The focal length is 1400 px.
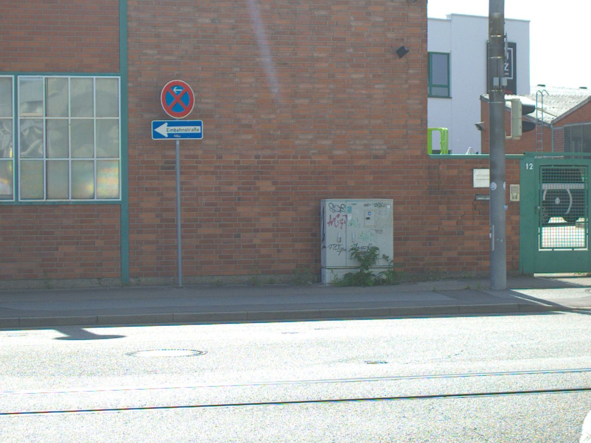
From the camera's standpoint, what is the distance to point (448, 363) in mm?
12803

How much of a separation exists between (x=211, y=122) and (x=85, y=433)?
13.3m

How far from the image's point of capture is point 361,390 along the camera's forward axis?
10682 millimetres

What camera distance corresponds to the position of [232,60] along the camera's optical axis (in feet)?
73.3

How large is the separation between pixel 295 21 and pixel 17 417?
549 inches

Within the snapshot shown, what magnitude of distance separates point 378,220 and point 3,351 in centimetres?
923

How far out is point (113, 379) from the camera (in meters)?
12.0

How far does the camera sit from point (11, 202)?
21749 mm

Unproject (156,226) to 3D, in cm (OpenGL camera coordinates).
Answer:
(-221, -8, -2218)

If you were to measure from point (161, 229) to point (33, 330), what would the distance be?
15.5 ft

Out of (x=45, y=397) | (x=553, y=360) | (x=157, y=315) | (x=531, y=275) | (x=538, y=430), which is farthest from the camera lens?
(x=531, y=275)

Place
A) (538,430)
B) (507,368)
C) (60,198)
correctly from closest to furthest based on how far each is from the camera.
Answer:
(538,430)
(507,368)
(60,198)

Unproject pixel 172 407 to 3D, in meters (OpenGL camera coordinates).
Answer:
(-0.86, -1.30, -9.85)

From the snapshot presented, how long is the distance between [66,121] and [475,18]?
49324 mm

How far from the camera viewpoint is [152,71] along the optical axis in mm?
22134

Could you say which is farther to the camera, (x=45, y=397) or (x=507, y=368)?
(x=507, y=368)

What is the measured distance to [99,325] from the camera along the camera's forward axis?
18.4m

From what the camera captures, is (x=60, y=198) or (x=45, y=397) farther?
(x=60, y=198)

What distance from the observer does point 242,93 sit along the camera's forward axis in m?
22.4

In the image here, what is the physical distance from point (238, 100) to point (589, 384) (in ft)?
40.3

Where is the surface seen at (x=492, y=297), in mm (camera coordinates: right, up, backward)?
(2943, -1120, -20907)

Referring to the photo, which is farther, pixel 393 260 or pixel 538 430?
pixel 393 260

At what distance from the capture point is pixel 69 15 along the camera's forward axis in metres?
21.9
